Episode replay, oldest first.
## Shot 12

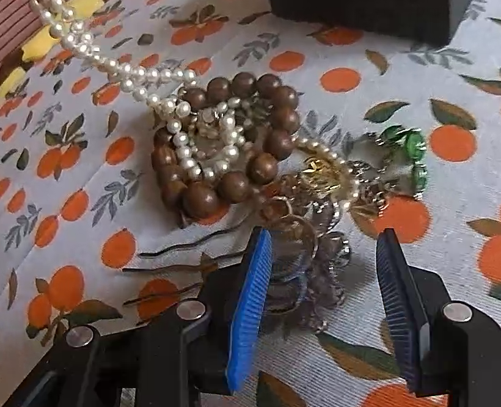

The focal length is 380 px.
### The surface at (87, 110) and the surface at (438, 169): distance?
23.6 cm

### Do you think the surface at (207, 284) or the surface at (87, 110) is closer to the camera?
the surface at (207, 284)

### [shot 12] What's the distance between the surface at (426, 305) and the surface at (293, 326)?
5.8 cm

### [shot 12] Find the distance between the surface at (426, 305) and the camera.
8.0 cm

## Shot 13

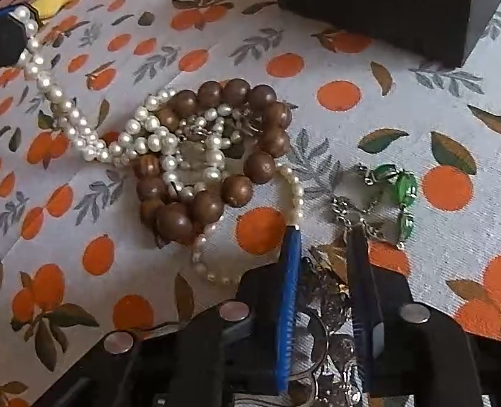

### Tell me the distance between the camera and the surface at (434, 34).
15.3 cm

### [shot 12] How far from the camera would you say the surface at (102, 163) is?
21.3 cm

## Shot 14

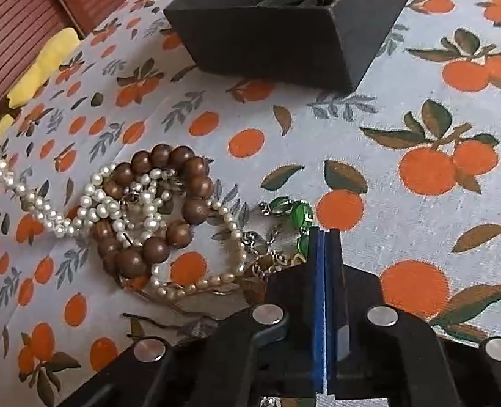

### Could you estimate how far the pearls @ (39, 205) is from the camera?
18.5 cm

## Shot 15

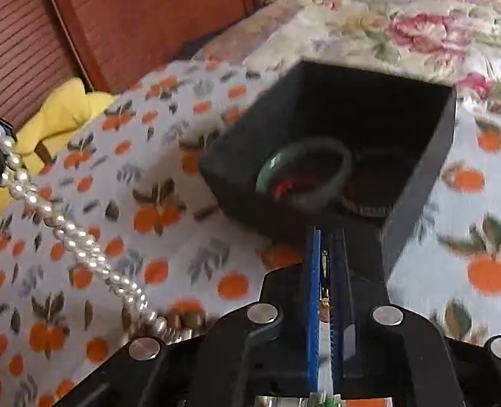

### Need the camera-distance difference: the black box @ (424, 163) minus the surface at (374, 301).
10.0 cm

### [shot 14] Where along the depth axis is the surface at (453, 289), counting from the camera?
12.4 cm

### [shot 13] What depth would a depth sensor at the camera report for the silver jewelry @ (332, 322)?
12.1 cm

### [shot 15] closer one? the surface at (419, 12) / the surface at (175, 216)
the surface at (175, 216)

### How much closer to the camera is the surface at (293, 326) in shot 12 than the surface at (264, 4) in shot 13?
10.5 cm

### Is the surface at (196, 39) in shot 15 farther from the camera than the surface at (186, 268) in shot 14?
yes

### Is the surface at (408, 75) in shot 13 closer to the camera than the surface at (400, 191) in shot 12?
no

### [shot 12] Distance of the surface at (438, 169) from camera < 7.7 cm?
no

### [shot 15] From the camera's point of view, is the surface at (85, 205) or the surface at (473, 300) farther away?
the surface at (85, 205)

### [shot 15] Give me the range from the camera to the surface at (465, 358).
6.7 cm

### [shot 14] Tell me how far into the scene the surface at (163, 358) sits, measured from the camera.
7.4 cm

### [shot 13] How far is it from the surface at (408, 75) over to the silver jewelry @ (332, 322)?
12.7 cm

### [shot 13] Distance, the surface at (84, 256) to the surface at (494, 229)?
18.4 cm

